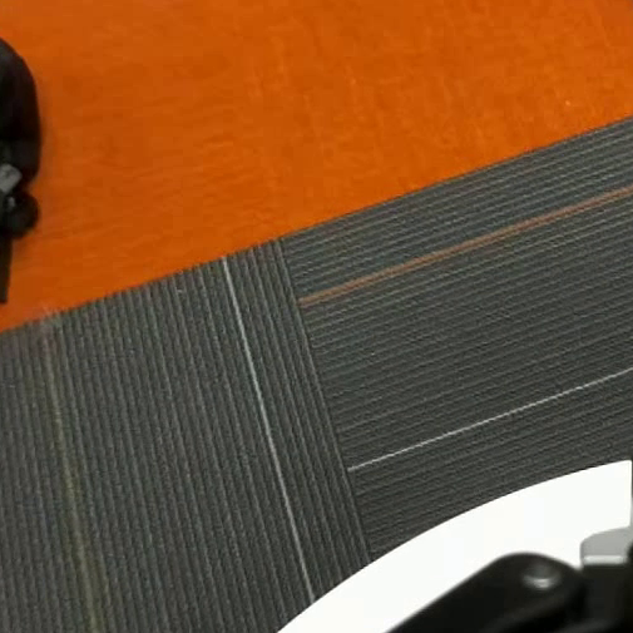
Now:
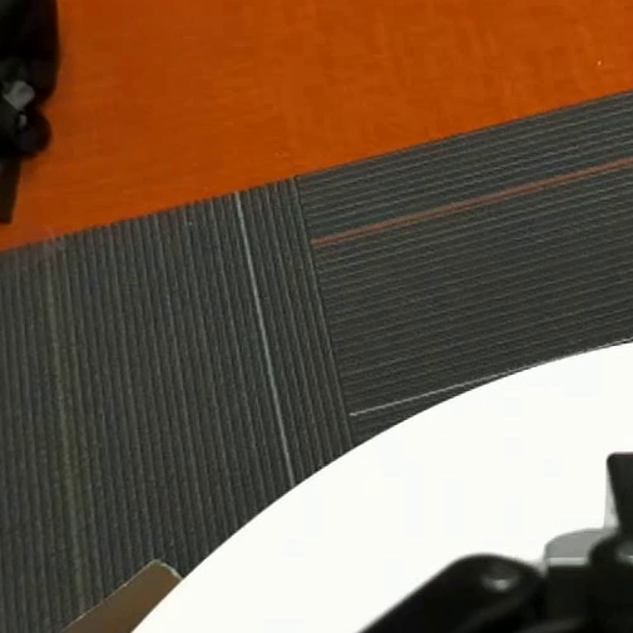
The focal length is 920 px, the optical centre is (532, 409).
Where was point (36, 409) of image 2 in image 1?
[45, 485]
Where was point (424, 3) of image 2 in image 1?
[392, 54]
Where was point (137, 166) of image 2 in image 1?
[125, 237]
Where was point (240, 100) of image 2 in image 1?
[220, 165]
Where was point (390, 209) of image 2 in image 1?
[373, 263]
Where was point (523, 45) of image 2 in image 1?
[492, 90]
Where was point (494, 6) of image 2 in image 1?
[461, 53]
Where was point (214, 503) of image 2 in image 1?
[223, 565]
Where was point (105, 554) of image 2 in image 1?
[122, 623]
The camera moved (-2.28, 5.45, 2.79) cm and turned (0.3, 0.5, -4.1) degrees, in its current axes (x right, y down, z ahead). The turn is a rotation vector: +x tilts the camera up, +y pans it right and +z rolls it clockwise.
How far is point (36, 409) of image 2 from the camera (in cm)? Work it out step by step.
Same point in image 1: (45, 485)
Lens distortion: small
Corrected for the turn = (45, 485) rotated by (-0.3, -0.5, 4.1) degrees = (30, 455)
Shift in y = 455 - 409 = 46 px
Pixels from centre = 455 - 409 = 46 px
Depth = (focal length * move down - pixels from centre * move ahead) / shift = (920 * 5.45 - 46 * 2.79) / 46 = (5014 - 128.34) / 46 = 4885.66 / 46 = 106.2 cm
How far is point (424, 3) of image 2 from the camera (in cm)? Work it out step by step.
Same point in image 1: (392, 54)
Lens distortion: small
Corrected for the turn = (392, 54) rotated by (-0.3, -0.5, 4.1) degrees = (410, 50)
Shift in y = 50 - 3 = 47 px
Pixels from centre = 50 - 409 = -359 px
Depth = (focal length * move down - pixels from centre * move ahead) / shift = (920 * 5.45 - (-359) * 2.79) / 47 = (5014 - (-1001.61)) / 47 = 6015.61 / 47 = 128.0 cm
